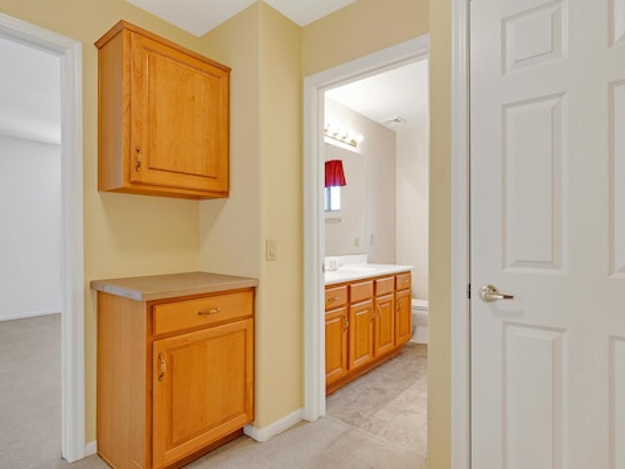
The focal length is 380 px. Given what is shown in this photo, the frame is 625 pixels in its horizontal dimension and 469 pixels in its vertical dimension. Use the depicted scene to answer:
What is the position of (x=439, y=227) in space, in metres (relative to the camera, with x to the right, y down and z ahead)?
(0.52, -0.03, 1.54)

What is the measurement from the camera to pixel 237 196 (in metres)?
2.29

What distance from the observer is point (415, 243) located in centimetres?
475

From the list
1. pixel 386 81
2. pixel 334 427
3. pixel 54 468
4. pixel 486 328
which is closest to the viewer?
pixel 486 328

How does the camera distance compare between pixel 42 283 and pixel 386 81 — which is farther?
pixel 42 283

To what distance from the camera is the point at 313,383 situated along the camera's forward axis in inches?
93.7

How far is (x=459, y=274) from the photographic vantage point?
1479 mm

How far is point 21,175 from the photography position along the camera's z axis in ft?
17.6

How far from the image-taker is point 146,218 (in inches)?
88.9

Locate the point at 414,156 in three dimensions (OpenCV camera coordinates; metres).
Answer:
(1.29, -0.98, 4.78)

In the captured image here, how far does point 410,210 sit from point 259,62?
123 inches

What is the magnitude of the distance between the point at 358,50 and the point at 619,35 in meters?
1.28

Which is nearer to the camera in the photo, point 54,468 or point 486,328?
point 486,328

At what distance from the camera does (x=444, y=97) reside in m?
1.53

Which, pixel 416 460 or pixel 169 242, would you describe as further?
pixel 169 242

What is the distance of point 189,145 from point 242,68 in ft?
1.93

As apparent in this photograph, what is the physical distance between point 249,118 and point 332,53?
646 mm

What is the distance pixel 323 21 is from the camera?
7.73ft

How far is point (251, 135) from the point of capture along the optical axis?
2208 millimetres

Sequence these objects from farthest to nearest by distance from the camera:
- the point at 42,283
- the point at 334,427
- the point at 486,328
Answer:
the point at 42,283 > the point at 334,427 > the point at 486,328

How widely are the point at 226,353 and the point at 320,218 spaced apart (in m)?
0.99

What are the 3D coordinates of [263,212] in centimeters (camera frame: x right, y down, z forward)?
(-28, -13, 217)

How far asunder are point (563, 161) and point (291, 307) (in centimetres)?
162
